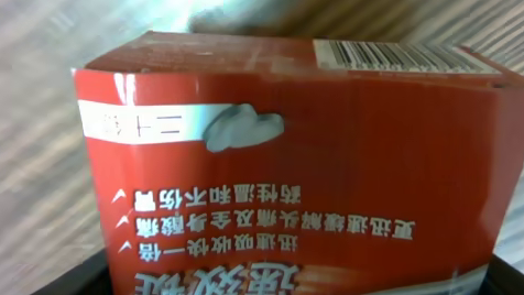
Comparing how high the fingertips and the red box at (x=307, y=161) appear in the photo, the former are lower.
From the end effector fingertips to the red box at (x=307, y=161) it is 5 cm.
